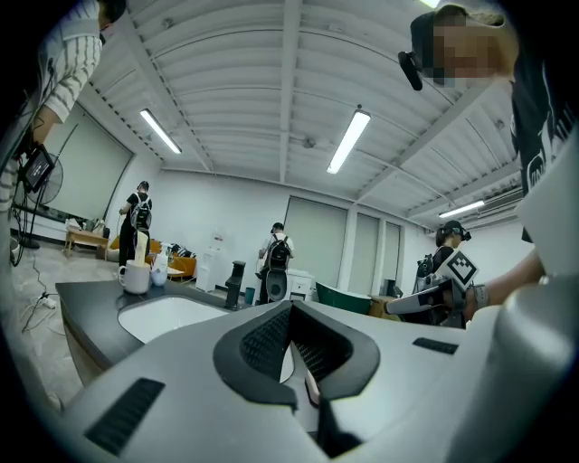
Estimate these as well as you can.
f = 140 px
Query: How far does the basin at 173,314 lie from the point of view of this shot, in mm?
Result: I'd estimate 305 millimeters.
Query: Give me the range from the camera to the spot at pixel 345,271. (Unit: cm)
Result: 320.3 centimeters, roughly.
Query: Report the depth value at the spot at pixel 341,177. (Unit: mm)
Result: I'd say 2893 millimeters.
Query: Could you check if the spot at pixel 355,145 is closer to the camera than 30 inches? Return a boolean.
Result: False
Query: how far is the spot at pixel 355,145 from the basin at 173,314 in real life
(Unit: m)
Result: 2.791 meters
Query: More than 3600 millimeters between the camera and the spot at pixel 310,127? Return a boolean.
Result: False
